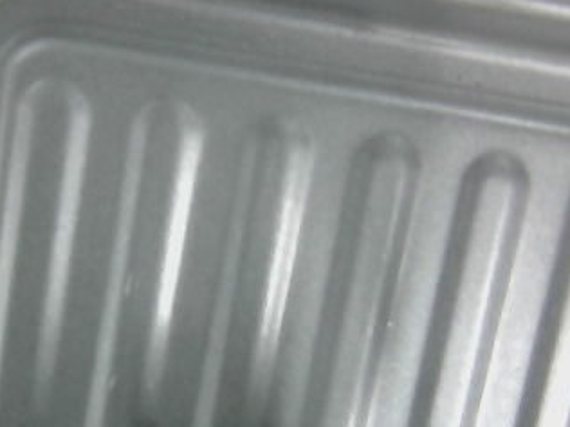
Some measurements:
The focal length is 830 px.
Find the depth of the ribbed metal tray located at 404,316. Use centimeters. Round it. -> 16 cm.
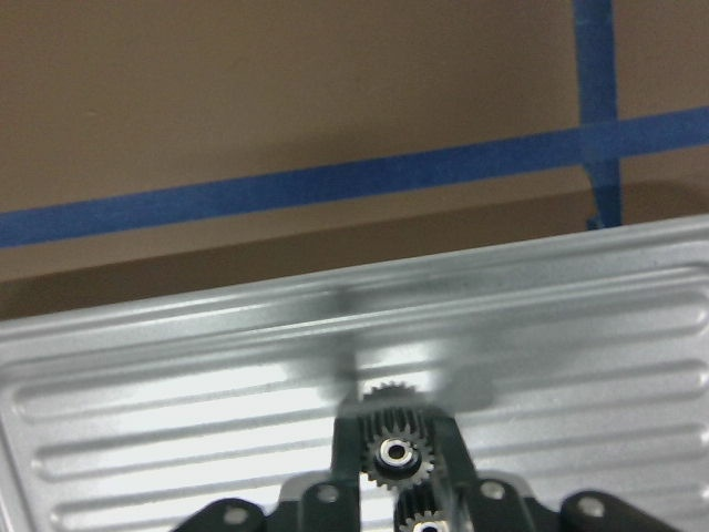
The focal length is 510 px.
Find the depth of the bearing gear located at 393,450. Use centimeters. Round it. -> 15 cm.
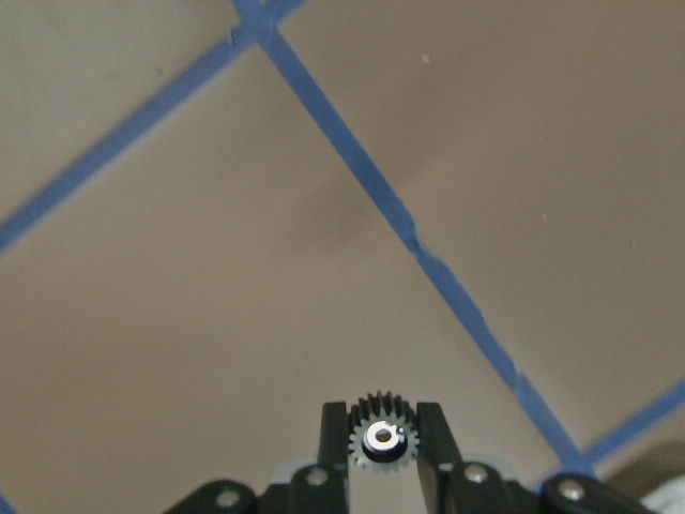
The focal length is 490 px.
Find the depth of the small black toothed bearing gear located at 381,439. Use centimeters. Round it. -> 14 cm.
